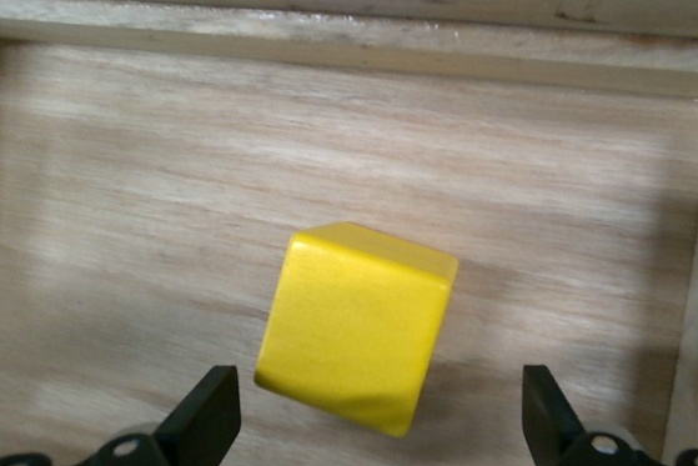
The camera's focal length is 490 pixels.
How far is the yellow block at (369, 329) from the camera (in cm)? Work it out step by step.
True size ≈ 4.8 cm
Opposite edges: (275, 300), (432, 348)
Size in pixels = √((432 - 275)² + (348 - 300)²) = 164 px
Distance from the camera = focal length × true size / size in pixels = 490 × 4.8 / 164 = 14.3 cm
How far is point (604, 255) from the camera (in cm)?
18.2
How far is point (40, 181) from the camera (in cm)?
21.3
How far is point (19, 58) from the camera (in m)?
0.207
